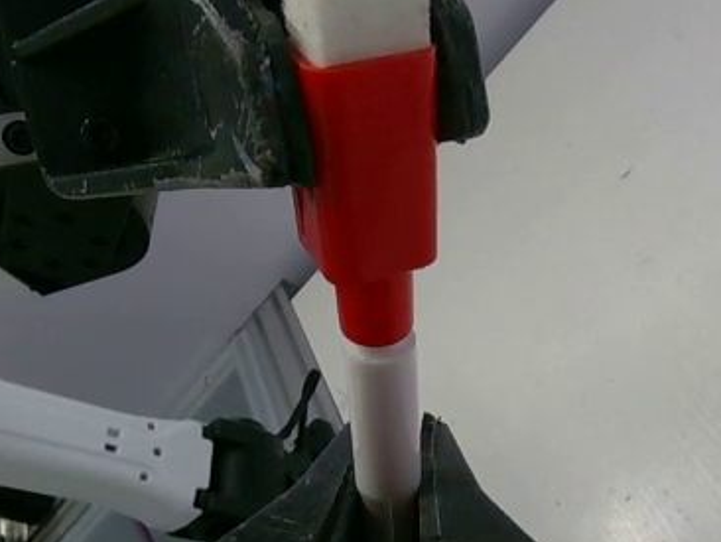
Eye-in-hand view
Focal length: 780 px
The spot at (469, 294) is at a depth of 63 cm.
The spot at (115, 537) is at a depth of 85 cm.
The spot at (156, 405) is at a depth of 88 cm.
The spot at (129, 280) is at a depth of 78 cm.
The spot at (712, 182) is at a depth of 51 cm.
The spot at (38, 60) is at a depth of 13 cm.
